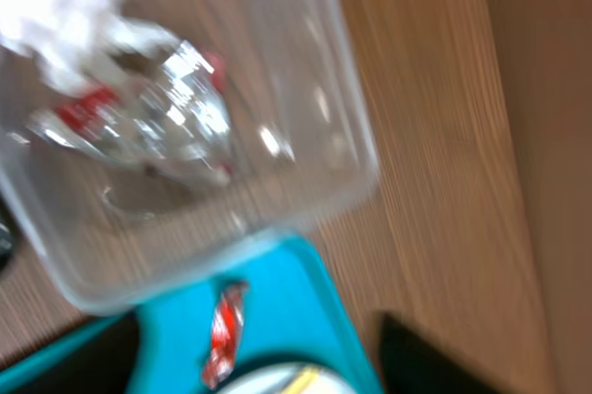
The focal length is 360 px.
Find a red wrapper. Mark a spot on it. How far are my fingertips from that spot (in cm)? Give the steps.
Where the fingertips would meet: at (257, 323), depth ≈ 9.5 cm
Red wrapper: at (227, 326), depth ≈ 29.6 cm
Forward = object depth - fingertip depth = 29.6 - 9.5 = 20.1 cm
Right of the fingertips ≈ -2.7 cm
Down from the fingertips ≈ 7.3 cm
Distance = √(forward² + right² + down²) = √(20.1² + (-2.7)² + 7.3²) = 21.6 cm
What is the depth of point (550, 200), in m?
0.354
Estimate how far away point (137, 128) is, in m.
0.220
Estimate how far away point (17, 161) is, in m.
0.244
